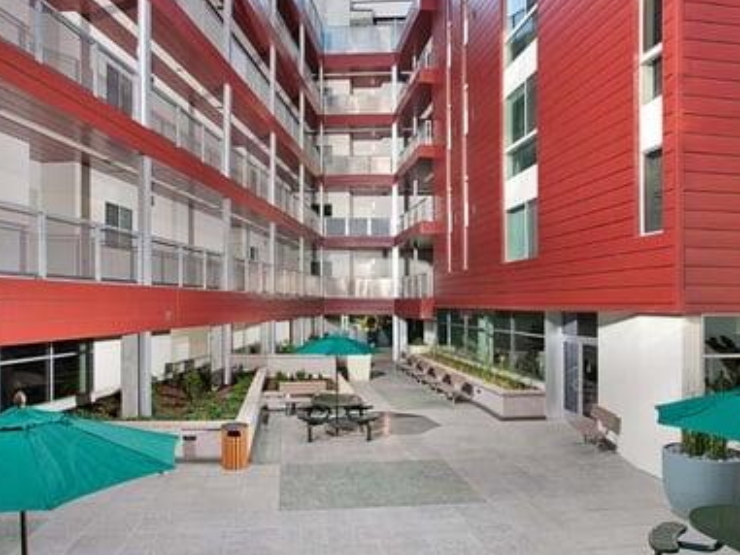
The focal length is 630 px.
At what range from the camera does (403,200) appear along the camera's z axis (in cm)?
4124

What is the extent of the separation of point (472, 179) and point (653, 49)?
1249cm

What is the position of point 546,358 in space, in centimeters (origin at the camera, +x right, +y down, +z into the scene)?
(554, 256, 1975)

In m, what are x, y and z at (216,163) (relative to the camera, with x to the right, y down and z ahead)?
(-6.29, -4.61, 25.58)

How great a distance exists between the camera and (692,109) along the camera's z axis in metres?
12.3

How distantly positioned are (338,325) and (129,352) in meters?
29.1

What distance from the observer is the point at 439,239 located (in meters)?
31.7

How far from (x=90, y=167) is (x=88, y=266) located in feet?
11.8

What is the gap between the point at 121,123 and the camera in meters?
14.4

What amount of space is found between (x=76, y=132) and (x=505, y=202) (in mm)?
13721

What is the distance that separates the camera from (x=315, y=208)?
4170 centimetres

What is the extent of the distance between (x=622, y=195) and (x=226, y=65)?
1393 cm

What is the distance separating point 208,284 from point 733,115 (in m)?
15.6

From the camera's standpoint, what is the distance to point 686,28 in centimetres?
1226

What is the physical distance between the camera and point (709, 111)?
12320 mm

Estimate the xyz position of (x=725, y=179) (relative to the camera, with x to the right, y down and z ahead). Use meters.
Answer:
(6.78, -1.85, 12.28)

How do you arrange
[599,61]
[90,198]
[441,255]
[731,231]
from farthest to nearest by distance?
[441,255] → [90,198] → [599,61] → [731,231]

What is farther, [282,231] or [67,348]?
[282,231]

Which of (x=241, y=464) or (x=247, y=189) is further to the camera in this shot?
(x=247, y=189)

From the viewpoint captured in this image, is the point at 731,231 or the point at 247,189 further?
the point at 247,189

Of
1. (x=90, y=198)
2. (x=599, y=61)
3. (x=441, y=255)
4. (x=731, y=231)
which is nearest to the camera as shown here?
(x=731, y=231)

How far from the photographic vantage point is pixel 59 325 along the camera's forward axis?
37.2 ft

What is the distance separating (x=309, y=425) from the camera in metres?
16.3
